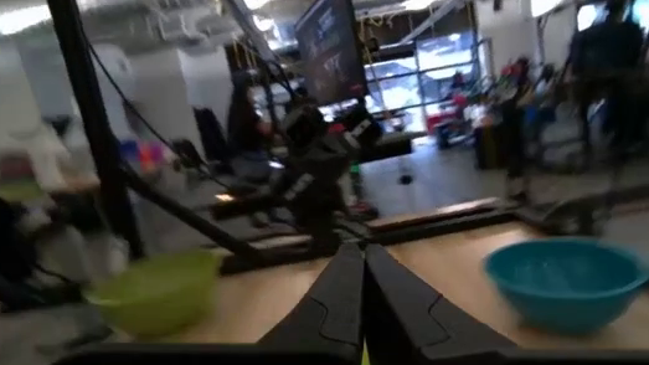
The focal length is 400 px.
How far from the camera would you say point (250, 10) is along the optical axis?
4314 millimetres

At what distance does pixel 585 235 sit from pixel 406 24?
520.1 centimetres

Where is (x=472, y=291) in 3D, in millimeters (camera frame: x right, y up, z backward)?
(195, -144, -532)

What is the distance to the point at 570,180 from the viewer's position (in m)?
3.799

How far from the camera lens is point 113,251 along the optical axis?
0.736 metres

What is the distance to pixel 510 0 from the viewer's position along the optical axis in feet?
16.560

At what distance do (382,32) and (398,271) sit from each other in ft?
18.539

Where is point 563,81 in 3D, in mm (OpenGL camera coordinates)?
(2437, 1029, -4117)

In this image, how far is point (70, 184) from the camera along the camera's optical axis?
87.06 inches

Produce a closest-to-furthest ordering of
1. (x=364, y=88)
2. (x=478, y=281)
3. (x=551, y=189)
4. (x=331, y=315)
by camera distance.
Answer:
(x=331, y=315) < (x=478, y=281) < (x=364, y=88) < (x=551, y=189)

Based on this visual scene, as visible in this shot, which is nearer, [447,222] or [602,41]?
[447,222]

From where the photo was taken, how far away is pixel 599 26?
3.866 metres

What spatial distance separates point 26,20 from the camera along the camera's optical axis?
3.854 m

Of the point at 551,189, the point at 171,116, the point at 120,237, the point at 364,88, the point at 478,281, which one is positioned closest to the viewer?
the point at 478,281

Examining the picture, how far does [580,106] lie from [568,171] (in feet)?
2.208

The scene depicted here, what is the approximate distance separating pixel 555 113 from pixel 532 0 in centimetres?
151.3

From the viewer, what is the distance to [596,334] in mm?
398

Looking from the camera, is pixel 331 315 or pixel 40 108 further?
pixel 40 108

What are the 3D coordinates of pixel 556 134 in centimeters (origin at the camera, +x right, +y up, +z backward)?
(243.2, 50.0, -423.5)

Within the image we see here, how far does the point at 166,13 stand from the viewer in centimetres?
483.1

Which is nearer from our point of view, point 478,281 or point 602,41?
point 478,281

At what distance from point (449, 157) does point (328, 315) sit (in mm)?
5473

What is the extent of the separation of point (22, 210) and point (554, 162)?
14.807 feet
